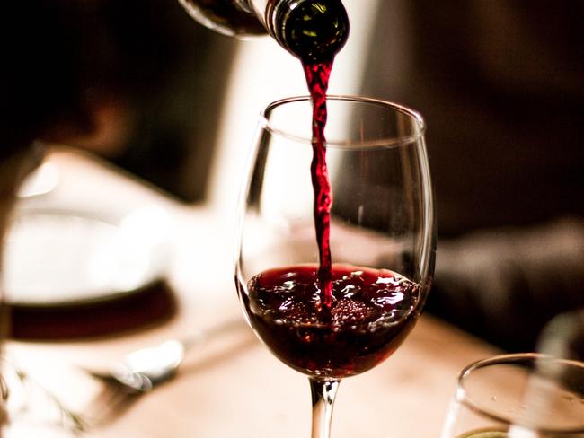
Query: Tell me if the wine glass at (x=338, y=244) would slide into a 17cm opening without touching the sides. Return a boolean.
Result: true
